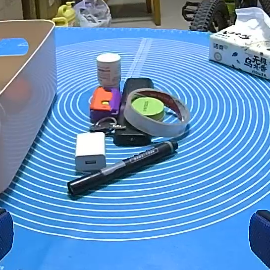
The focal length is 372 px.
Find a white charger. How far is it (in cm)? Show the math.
Pixel: (90, 152)
Edges: (75, 153), (105, 153)
Span in pixels = 105 - 75 = 30 px
Actual span ≈ 3.6 cm
Depth = focal length · actual span / span in pixels = 372 · 3.6 / 30 = 44.6 cm
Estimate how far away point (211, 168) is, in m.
0.436
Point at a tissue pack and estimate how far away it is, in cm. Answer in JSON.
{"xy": [250, 58], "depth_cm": 63.4}
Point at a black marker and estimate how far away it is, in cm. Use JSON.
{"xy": [123, 168], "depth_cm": 42.4}
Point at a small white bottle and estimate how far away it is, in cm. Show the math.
Pixel: (108, 69)
Edges: (108, 52), (108, 88)
Span in pixels = 88 - 52 = 36 px
Actual span ≈ 5.7 cm
Depth = focal length · actual span / span in pixels = 372 · 5.7 / 36 = 58.9 cm
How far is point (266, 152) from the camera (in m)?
0.458
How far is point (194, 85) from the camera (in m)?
0.616
